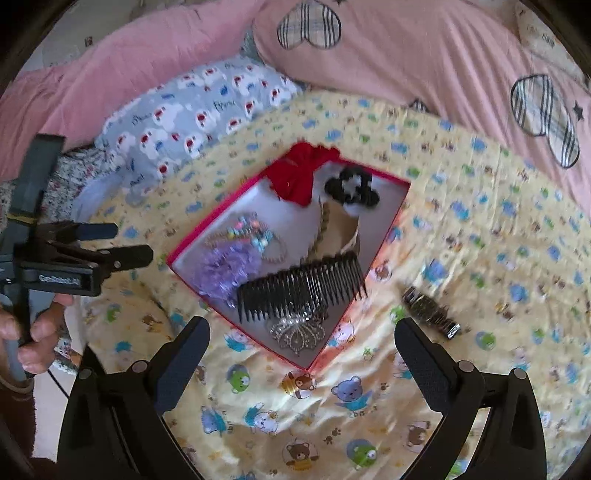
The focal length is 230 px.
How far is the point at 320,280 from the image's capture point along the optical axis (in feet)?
0.741

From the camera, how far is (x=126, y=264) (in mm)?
107

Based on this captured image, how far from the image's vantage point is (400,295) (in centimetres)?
23.1

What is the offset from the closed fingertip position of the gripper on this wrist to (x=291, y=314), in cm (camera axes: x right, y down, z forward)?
(-1.0, 2.2, 8.5)

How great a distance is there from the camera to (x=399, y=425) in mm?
136

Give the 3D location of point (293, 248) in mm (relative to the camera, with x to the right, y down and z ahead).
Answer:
(-8, -6, 275)

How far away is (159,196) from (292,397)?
1.361 feet

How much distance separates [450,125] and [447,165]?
0.115 metres

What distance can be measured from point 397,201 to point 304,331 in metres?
0.222

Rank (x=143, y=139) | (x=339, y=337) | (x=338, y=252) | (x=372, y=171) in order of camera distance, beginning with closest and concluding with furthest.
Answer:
(x=339, y=337), (x=338, y=252), (x=372, y=171), (x=143, y=139)

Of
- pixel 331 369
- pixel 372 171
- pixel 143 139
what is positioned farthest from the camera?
pixel 143 139

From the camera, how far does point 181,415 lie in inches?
5.65

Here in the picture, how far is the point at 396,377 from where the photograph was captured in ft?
0.568

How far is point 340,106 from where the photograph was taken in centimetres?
44.0

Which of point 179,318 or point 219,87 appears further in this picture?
point 219,87

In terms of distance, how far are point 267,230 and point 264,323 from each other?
121mm

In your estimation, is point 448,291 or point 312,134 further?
point 312,134

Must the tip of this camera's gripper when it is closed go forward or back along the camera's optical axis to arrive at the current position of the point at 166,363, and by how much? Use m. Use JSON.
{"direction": "back", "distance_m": 0.063}

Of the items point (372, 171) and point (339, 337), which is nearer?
point (339, 337)

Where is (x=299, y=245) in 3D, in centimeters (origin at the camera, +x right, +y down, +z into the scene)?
(0.0, -0.9, 27.7)

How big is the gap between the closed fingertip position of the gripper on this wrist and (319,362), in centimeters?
9.4

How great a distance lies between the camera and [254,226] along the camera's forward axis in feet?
0.937

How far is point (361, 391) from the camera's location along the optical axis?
6.73 inches

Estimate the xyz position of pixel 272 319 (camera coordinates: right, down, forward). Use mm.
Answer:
(-27, 66, 217)

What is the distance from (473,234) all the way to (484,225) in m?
0.034

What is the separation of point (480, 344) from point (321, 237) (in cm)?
21.1

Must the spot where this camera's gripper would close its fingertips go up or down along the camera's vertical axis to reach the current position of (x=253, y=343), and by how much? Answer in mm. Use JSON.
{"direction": "down", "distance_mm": 51}
